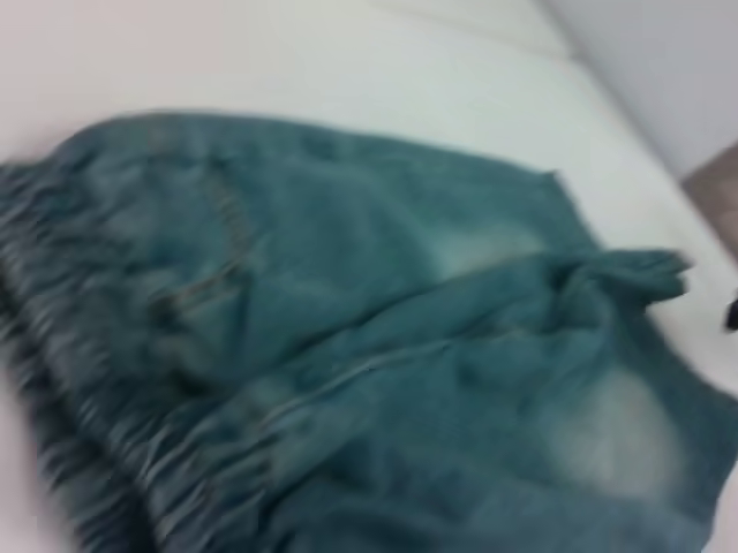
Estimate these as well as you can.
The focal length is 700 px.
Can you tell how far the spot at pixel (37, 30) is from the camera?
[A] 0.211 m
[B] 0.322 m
[B]
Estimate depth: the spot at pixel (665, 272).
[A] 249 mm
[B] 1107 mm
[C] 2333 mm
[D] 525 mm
[D]
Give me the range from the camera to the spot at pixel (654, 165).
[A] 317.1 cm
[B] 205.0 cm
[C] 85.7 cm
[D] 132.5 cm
[C]
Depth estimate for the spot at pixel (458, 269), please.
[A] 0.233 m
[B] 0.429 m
[B]
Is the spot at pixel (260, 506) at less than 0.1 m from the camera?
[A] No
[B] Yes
[A]
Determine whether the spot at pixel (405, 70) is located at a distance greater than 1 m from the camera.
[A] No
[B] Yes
[A]
